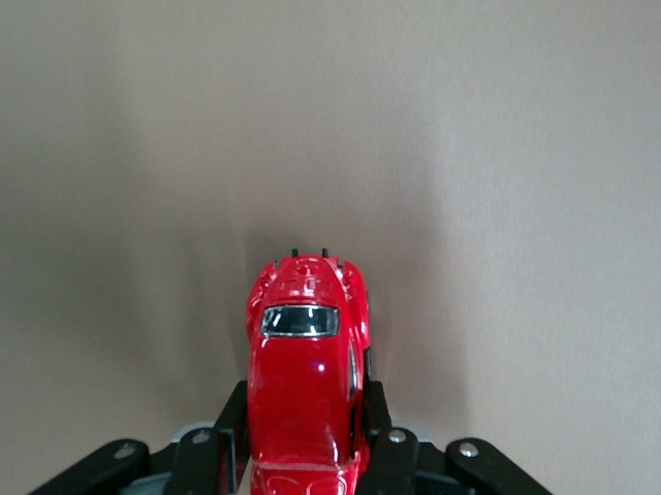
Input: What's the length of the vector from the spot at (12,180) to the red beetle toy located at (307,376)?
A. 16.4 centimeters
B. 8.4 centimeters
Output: A
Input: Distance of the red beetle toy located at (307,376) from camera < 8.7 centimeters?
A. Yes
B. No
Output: B
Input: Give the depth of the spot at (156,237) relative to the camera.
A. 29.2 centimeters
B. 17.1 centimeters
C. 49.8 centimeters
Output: B
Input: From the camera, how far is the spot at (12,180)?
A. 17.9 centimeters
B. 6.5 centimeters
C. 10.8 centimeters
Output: A
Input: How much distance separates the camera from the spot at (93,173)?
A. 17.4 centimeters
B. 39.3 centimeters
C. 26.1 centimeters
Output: A
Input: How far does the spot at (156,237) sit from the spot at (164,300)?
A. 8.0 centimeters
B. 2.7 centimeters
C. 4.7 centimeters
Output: B
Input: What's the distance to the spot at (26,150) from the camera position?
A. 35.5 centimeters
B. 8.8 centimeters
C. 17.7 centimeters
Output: C
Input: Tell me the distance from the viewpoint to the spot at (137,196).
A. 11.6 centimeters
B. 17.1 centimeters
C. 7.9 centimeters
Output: B
